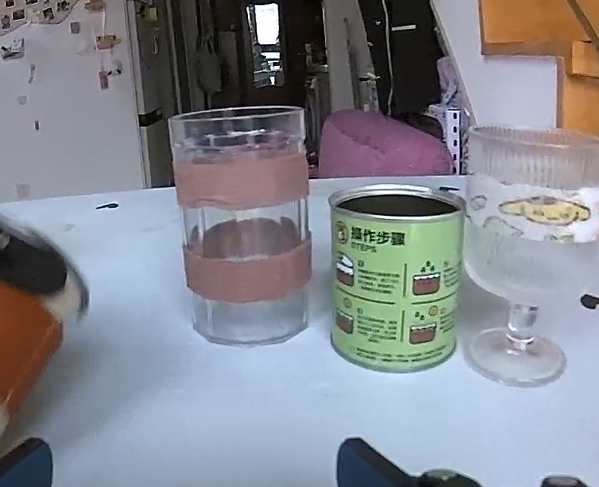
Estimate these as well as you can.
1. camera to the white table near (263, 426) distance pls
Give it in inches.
The white table near (263, 426) sits about 9.5 inches away.
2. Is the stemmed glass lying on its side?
No, the stemmed glass is standing upright.
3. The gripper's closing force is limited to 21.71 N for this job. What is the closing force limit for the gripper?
21.71 N
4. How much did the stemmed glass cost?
I can't tell its price from the photo.
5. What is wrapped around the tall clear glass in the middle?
Two pinkish-brown bands go around the glass.
